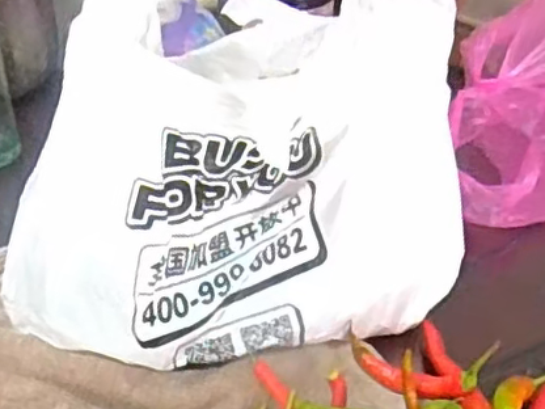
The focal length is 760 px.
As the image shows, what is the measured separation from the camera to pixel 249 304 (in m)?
0.448

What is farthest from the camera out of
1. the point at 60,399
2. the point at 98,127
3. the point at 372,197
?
the point at 372,197

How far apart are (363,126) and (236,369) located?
17.1 centimetres

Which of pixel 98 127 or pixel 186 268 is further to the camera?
pixel 186 268

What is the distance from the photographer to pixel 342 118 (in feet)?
1.580

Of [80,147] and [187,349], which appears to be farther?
[187,349]

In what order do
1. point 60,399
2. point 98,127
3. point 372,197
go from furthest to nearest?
1. point 372,197
2. point 60,399
3. point 98,127

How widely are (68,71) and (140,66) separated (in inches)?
1.45

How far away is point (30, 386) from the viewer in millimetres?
435

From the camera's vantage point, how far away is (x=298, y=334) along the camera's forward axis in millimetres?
454

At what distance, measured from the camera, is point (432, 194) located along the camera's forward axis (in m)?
0.483

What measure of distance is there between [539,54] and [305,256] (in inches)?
11.57

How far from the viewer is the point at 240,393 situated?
0.422 m

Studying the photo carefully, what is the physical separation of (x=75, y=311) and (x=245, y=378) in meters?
0.104

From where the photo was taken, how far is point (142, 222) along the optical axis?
403mm

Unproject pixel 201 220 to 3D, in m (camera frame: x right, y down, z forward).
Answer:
(-0.041, 0.010, 0.434)

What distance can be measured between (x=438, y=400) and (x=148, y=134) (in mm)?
223

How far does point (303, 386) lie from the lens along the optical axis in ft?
1.463

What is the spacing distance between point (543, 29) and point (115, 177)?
398mm

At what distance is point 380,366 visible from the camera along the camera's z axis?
1.505 feet

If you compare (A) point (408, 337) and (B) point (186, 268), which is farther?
(A) point (408, 337)

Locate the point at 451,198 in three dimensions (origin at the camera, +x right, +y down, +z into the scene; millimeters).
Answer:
(112, -3, 484)

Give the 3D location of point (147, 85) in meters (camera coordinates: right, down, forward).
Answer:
(-0.064, -0.060, 0.387)
